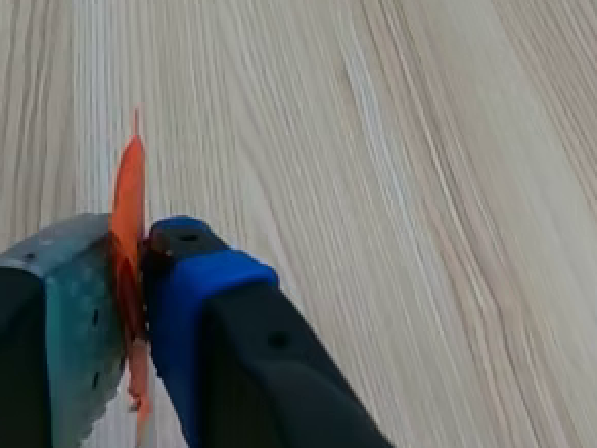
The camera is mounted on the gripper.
The estimated depth of the spot at (x=234, y=215) from the camera is fourteen inches.
The estimated depth of the spot at (x=9, y=428) from the camera is three inches.
The estimated depth of the spot at (x=72, y=142) from the camera is fourteen inches.
The estimated depth of the spot at (x=305, y=170) from the camera is fifteen inches.
The estimated depth of the spot at (x=140, y=127) from the camera is fourteen inches.
The estimated depth of the spot at (x=176, y=203) from the camera is thirteen inches.
